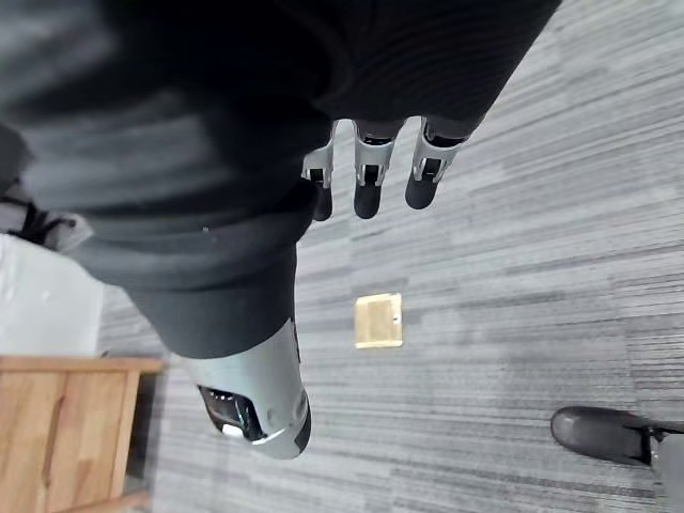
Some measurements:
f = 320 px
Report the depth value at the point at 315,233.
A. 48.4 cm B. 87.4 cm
B
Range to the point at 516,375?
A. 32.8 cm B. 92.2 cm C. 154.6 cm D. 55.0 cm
D
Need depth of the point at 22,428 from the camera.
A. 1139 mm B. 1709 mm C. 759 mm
C
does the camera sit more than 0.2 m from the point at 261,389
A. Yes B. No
B
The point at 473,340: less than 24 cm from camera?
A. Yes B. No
B
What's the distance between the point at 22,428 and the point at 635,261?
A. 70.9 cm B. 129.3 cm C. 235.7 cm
B
